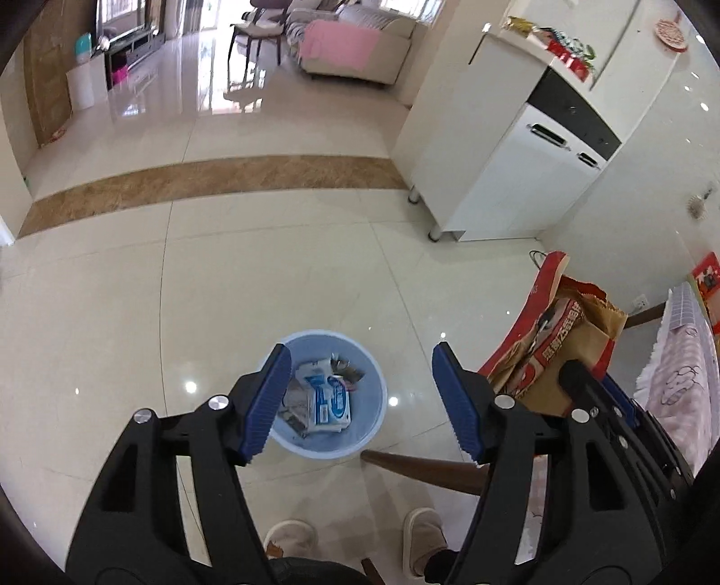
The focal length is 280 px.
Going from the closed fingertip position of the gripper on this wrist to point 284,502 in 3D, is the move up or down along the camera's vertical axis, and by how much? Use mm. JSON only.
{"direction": "down", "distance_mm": 528}

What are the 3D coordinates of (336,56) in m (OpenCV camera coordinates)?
(-0.203, -1.754, 1.684)

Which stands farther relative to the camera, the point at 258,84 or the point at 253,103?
the point at 258,84

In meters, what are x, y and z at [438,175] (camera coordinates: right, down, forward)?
(0.303, -0.406, 1.028)

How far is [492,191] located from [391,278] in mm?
498

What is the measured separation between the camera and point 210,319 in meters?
0.700

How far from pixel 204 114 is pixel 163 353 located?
142.5 centimetres

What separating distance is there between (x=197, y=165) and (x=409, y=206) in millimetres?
983

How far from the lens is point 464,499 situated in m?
0.603

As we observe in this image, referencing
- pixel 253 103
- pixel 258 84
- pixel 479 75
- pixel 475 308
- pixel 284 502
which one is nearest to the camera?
pixel 284 502

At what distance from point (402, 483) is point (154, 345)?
31.05 inches

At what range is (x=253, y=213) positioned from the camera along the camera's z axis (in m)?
0.946

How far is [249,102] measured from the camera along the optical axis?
1444 millimetres

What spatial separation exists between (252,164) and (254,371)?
886 millimetres

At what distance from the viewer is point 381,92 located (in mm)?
2078

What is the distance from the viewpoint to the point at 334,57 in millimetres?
1691

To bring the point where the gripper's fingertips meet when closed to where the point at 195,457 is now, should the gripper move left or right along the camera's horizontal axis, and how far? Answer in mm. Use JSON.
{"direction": "left", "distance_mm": 42}

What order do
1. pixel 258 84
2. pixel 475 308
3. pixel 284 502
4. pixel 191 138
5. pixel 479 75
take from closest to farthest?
pixel 284 502 < pixel 479 75 < pixel 475 308 < pixel 191 138 < pixel 258 84

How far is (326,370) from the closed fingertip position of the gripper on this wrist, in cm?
53.2

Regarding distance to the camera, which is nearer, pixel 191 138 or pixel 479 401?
pixel 479 401

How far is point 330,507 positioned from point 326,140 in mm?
1562

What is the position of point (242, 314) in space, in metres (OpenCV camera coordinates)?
(-0.340, 0.106, 0.738)

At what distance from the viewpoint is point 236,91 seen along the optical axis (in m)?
1.515

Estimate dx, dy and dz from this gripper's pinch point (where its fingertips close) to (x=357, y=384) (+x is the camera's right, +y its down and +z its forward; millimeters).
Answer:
(-9, 196, 441)

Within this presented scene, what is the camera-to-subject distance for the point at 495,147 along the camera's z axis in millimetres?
732

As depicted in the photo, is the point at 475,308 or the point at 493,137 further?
the point at 475,308

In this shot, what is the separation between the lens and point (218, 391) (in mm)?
604
